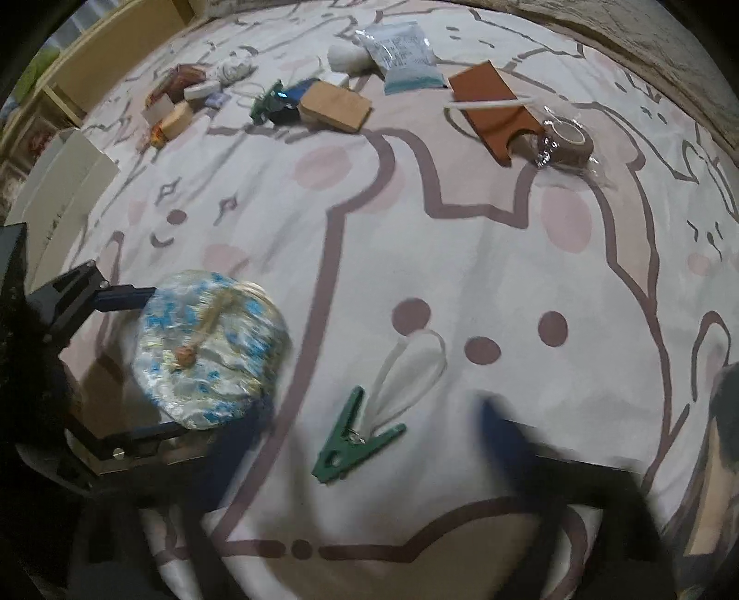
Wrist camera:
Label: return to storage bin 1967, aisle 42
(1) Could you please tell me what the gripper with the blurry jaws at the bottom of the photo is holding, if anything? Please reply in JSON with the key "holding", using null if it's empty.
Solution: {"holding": null}
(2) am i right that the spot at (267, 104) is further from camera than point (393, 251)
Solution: yep
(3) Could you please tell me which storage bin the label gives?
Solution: Bin 1967
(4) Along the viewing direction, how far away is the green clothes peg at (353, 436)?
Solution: 5.3 inches
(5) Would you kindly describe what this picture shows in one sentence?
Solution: Various small items are spread over a pale cloth printed with cartoon animals, with dark gripper parts visible at the left and bottom.
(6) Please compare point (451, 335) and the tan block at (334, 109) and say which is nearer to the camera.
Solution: point (451, 335)
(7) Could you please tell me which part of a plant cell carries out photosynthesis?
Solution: The chloroplast
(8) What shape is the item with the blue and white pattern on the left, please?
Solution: Round
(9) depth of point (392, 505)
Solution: 4.8 inches
